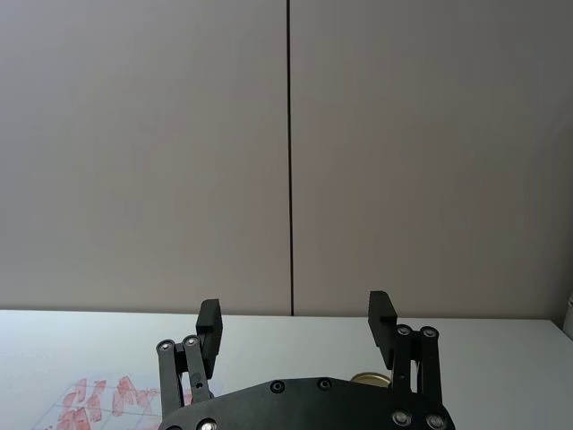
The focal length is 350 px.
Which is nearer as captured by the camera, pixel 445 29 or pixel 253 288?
pixel 445 29

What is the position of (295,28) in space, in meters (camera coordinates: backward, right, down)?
(-0.492, 0.009, -0.263)

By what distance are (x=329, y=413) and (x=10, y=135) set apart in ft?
2.125

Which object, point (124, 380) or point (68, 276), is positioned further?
point (68, 276)

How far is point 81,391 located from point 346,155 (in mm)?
493

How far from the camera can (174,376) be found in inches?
5.48

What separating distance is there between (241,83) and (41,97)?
302mm

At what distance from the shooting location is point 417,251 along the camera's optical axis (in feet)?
1.907

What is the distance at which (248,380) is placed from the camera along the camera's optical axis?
1.600ft

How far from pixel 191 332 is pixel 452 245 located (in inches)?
17.57

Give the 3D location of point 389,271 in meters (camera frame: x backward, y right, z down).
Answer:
(-0.591, 0.169, 0.095)

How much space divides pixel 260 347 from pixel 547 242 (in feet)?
1.637

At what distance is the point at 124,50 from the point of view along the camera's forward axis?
0.508 meters

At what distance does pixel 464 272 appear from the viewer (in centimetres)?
59.1

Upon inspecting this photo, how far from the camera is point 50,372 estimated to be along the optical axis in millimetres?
482

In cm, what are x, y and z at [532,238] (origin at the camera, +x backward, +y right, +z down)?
(-57.5, 40.3, 3.9)

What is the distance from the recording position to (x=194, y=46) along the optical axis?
50.5 cm

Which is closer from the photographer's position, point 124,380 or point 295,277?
point 124,380

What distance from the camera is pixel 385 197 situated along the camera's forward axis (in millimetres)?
559

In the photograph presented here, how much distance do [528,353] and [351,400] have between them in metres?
0.587

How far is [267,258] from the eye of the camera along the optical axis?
1.923 ft
